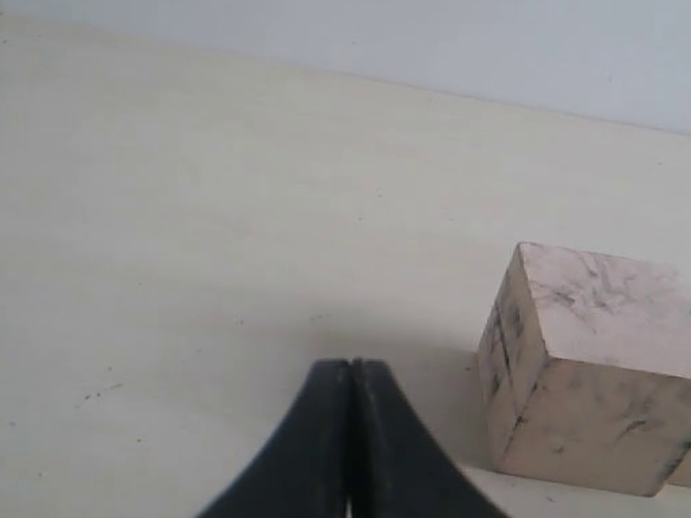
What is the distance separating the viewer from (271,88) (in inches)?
24.02

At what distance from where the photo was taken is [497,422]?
1.028 ft

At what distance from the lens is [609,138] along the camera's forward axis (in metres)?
0.62

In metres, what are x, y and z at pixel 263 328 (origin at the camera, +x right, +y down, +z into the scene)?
(-0.045, 0.038, 0.366)

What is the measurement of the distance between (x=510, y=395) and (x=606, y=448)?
44 millimetres

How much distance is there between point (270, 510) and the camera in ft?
0.24

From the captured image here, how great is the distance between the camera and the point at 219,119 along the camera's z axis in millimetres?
550

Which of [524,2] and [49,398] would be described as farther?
[524,2]

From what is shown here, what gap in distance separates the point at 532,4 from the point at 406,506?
0.61 metres

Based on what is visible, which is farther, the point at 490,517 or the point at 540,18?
the point at 540,18

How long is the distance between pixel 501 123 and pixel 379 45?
14.0cm

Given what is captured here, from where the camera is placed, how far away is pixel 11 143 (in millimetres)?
480

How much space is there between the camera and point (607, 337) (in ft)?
0.88

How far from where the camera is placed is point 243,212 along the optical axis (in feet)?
1.48

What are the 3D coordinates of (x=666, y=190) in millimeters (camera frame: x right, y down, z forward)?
(268, -57, 556)

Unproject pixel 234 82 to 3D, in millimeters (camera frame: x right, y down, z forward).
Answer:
(-103, -163, 610)

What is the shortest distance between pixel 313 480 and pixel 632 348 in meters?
0.22

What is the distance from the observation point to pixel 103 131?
1.677ft

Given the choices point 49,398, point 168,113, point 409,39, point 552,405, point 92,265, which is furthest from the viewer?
point 409,39

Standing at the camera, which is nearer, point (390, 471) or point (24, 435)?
point (390, 471)

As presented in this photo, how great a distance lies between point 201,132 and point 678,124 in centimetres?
45.8

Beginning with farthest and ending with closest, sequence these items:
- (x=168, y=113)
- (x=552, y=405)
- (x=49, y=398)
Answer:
(x=168, y=113)
(x=49, y=398)
(x=552, y=405)

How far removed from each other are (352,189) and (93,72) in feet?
0.90
